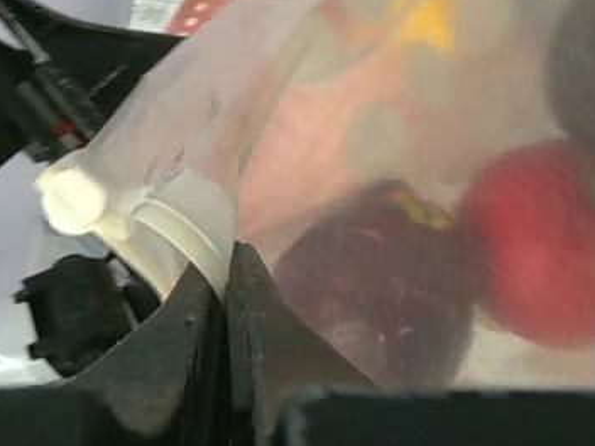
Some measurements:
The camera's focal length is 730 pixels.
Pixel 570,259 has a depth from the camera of 230 millimetres.
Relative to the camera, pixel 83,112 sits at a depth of 350 millimetres.
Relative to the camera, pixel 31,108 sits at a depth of 354 millimetres.
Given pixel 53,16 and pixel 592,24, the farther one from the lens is pixel 53,16.
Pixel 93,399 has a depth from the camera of 35 millimetres.
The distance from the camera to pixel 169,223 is 129 millimetres.
